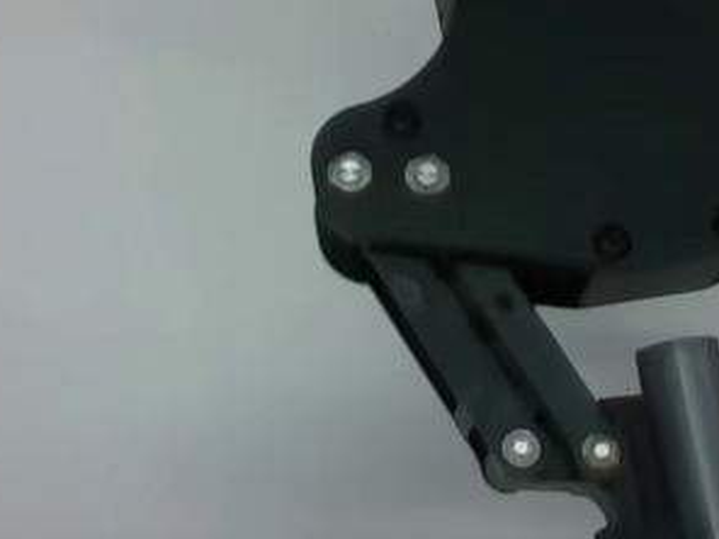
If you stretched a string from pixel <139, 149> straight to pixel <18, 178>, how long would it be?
2.7 cm
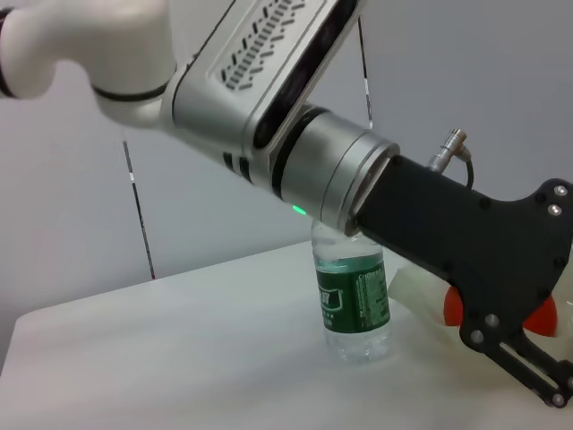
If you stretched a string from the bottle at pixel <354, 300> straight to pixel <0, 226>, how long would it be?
56.0 cm
